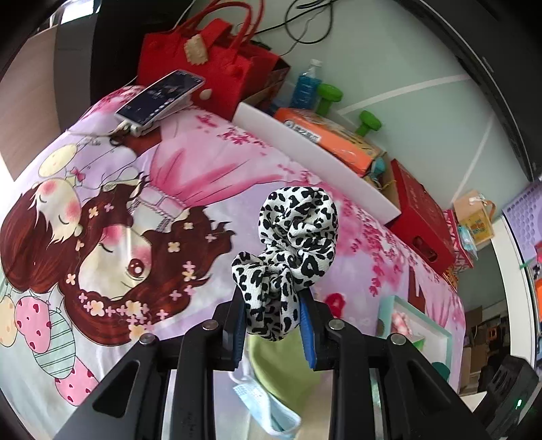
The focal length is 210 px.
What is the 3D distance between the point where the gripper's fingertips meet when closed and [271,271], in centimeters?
3.2

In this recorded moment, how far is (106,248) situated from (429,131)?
0.796 meters

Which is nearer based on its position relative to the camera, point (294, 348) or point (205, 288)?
point (294, 348)

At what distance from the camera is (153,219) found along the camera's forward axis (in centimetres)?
19.8

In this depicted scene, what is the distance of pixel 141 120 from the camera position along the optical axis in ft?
0.737

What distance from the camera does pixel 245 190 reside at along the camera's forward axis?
271 mm

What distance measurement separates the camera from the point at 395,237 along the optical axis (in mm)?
398

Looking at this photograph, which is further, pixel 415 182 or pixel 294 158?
pixel 415 182

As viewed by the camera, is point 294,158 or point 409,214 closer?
point 294,158

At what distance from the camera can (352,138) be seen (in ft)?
1.299

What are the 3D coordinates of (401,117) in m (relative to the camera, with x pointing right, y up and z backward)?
(0.399, 0.348, -0.464)

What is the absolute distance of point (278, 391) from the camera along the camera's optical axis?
13.4cm

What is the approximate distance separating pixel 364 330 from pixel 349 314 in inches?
1.49

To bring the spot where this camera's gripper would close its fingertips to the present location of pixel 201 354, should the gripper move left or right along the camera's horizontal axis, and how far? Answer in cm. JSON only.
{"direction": "left", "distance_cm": 2.3}

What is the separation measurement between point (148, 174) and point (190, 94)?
0.775 ft

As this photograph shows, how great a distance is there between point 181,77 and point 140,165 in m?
0.198

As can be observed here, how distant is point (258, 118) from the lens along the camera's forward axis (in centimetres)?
34.0

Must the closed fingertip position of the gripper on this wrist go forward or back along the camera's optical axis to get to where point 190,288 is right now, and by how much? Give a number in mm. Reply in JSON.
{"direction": "forward", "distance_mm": 55}

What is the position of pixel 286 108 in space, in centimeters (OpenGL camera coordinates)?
(3.8, 27.8, -40.5)

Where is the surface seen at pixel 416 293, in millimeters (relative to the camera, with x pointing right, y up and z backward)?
(306, -125, -341)

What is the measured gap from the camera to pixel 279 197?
12.0cm

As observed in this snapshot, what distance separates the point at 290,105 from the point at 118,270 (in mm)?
575

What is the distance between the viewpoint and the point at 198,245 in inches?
8.22

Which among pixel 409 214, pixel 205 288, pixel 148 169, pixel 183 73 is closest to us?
pixel 205 288

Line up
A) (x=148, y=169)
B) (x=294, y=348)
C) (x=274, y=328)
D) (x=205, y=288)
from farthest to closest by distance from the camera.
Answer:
(x=148, y=169), (x=205, y=288), (x=294, y=348), (x=274, y=328)

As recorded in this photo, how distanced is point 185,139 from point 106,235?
182 mm

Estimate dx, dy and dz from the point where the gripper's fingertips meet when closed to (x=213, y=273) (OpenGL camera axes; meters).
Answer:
(-0.056, -0.006, -0.072)
